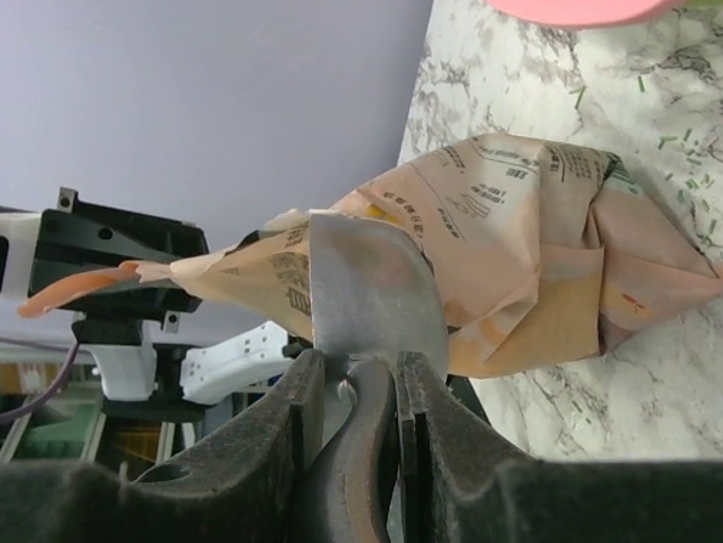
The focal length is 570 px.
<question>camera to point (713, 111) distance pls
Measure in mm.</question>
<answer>about 269 mm</answer>
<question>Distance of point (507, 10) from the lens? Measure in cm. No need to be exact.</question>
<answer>about 31 cm</answer>
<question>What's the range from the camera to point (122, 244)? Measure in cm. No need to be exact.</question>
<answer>about 36 cm</answer>
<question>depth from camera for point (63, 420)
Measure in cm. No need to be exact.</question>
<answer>about 276 cm</answer>
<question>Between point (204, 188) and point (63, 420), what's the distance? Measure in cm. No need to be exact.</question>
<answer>about 244 cm</answer>
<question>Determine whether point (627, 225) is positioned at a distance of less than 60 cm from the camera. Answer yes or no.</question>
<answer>yes</answer>
